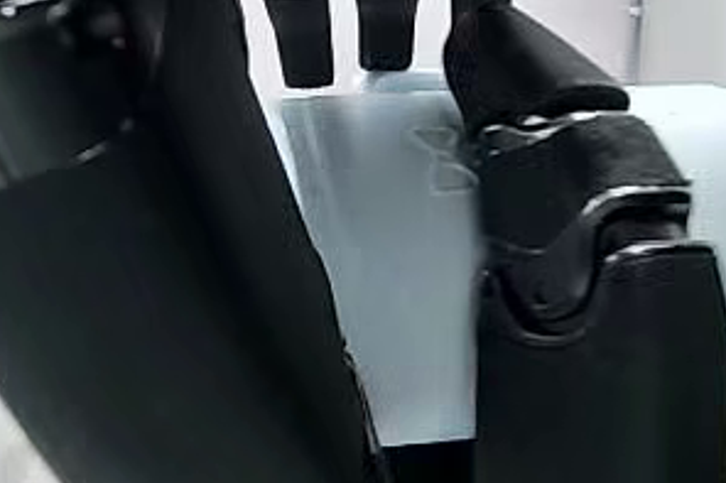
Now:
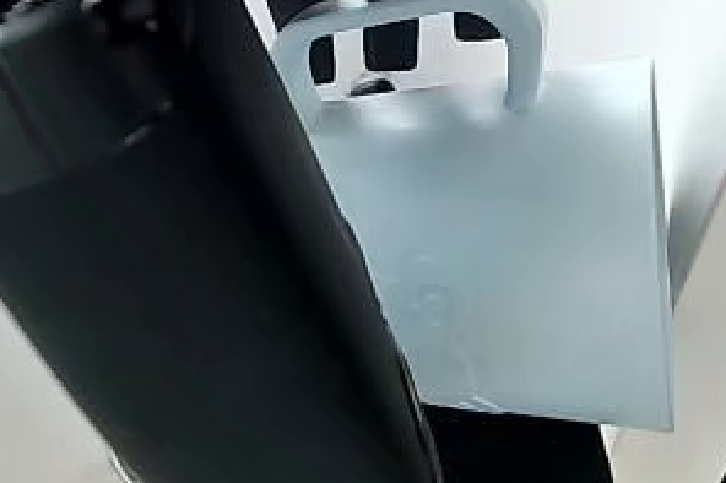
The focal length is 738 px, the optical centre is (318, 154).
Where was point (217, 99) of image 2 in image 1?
on the gripper
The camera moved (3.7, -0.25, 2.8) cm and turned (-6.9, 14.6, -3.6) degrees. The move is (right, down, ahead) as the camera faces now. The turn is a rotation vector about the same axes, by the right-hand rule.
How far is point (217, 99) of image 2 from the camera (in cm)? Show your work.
In image 1: it moves with the camera, so can't triangulate
Depth by eye ≈ 6.1 cm
